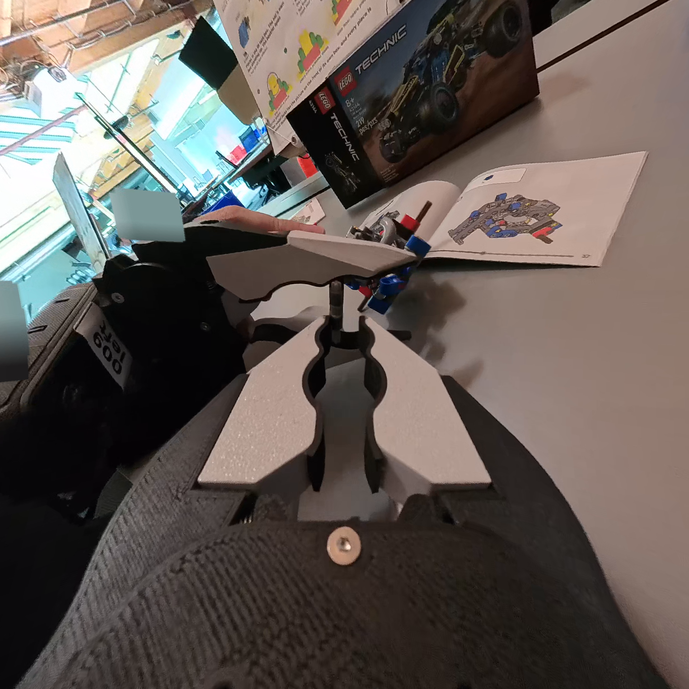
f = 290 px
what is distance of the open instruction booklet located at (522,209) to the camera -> The open instruction booklet located at (522,209) sits about 0.214 metres away.
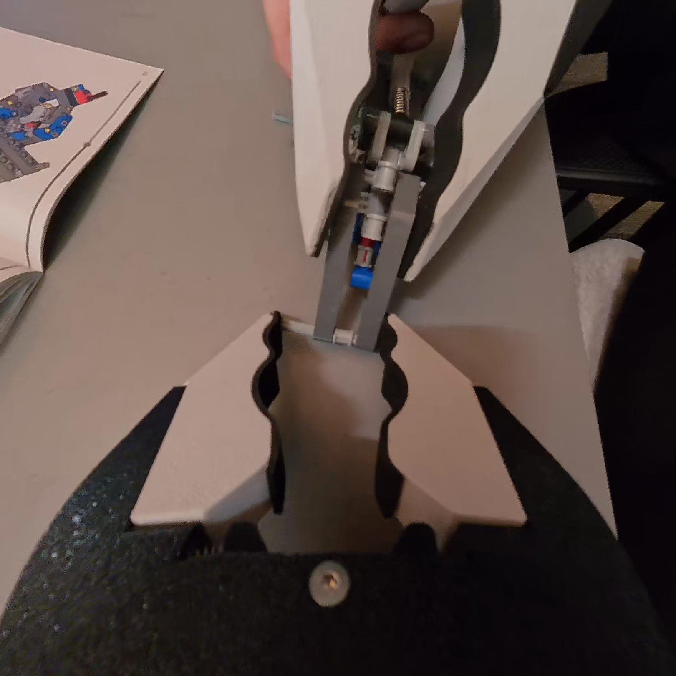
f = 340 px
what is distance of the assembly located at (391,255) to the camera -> The assembly located at (391,255) sits about 0.118 metres away.
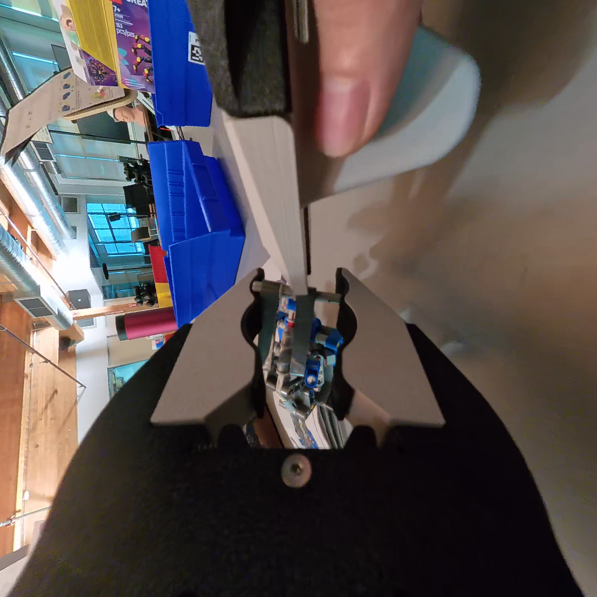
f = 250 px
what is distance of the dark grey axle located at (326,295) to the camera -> The dark grey axle located at (326,295) sits about 0.120 metres away.
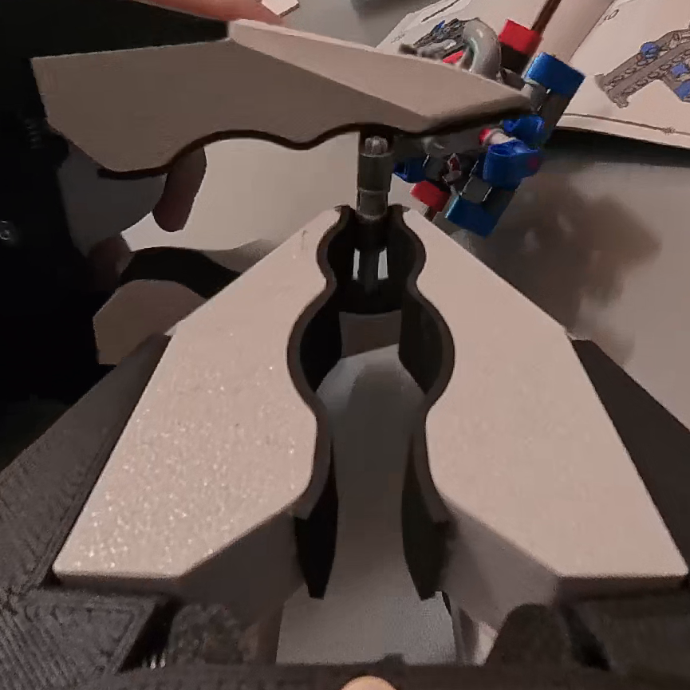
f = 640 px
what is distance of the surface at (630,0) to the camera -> The surface at (630,0) sits about 0.261 metres away.
